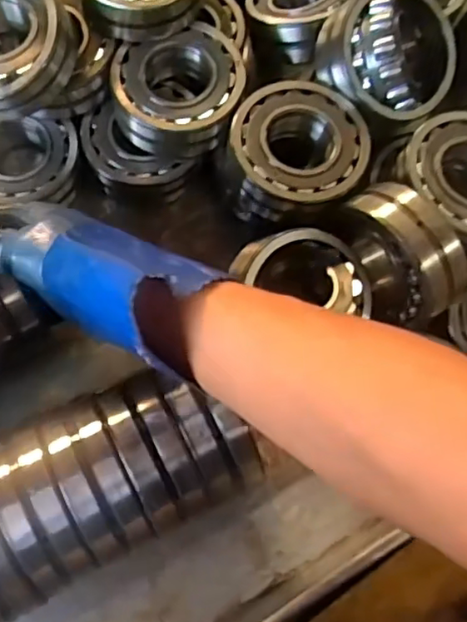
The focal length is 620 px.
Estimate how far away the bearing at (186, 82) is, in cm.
56.1
